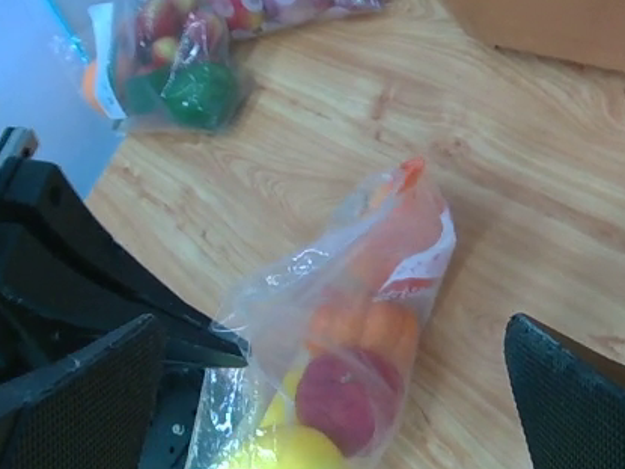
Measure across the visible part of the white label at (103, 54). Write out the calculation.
Actual size ≈ 11.7 cm
Endpoints: (98, 5), (111, 117)
Size in pixels = √((111 − 98)² + (117 − 5)²) = 113 px
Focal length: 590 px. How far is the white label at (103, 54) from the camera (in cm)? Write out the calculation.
Depth = focal length × actual size ÷ size in pixels = 590 × 11.7 ÷ 113 = 61.1 cm
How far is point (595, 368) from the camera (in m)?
0.11
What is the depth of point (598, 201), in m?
0.40
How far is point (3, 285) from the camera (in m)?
0.18
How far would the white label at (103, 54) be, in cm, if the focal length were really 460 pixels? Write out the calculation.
Depth = focal length × actual size ÷ size in pixels = 460 × 11.7 ÷ 113 = 47.6 cm
